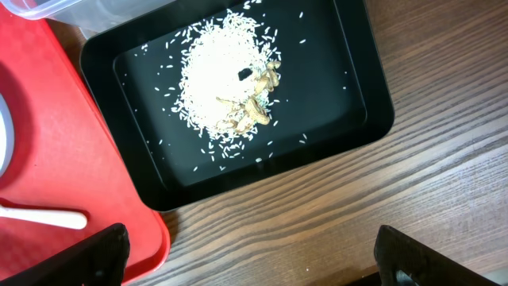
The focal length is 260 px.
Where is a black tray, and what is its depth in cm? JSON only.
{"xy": [343, 116], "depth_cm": 28.2}
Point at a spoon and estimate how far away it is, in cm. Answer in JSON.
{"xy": [64, 218], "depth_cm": 31.1}
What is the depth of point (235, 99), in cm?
27.6
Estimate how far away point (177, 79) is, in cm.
28.2
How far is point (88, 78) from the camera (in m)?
0.248
